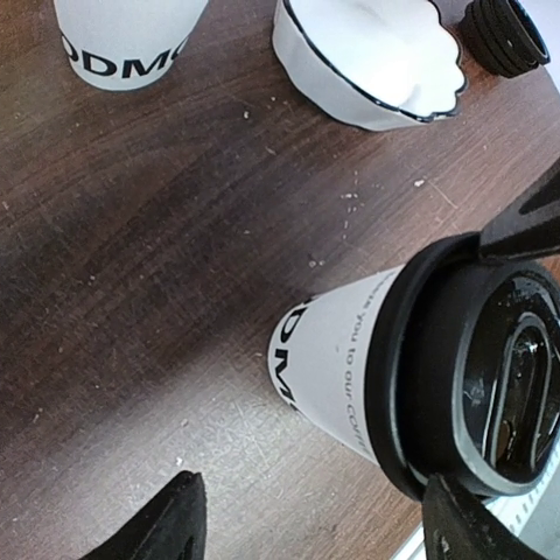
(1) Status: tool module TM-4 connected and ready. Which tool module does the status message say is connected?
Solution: The connected tool module is TM-4.
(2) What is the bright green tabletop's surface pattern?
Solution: The tabletop is brown, with a wood-grain pattern.
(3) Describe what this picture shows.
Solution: A gripper's dark fingers are around a white paper cup with a black lid on a brown wood-look table, with another white cup, a white bowl with a dark wavy rim and a black ridged object nearby.
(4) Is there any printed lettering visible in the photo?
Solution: Yes, there is printed lettering in view.
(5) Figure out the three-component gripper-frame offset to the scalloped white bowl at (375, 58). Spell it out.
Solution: right by four centimetres, up by fourteen centimetres, forward by twenty-two centimetres
